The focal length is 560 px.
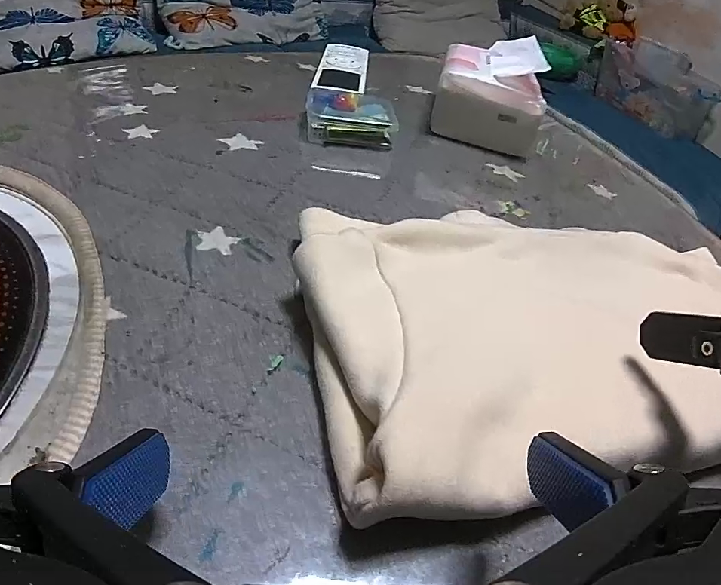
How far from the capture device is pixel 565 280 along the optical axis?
26.0cm

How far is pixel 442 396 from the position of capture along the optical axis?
0.177 meters

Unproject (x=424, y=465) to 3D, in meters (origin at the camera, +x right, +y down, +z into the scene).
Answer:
(0.018, 0.049, 0.154)

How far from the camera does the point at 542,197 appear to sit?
1.264 ft

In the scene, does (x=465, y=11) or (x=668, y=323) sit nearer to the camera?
(x=668, y=323)

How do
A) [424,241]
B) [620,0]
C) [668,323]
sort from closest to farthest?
[668,323] < [424,241] < [620,0]

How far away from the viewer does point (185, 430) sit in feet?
0.604

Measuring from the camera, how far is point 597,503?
0.099m

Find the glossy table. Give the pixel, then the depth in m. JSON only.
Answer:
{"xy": [211, 191], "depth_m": 0.311}

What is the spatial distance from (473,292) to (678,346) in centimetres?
9.0

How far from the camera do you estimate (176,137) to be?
1.174ft

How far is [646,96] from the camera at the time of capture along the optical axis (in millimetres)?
1735

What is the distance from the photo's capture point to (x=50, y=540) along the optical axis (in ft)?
0.246

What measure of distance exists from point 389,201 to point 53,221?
0.638ft

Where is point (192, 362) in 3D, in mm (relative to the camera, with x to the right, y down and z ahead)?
(-65, 27, 208)

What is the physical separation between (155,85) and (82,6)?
54.69 inches

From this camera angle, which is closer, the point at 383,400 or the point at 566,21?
the point at 383,400

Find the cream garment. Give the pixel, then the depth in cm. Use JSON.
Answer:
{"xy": [511, 341], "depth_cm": 21.2}

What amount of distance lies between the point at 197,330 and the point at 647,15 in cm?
236.3
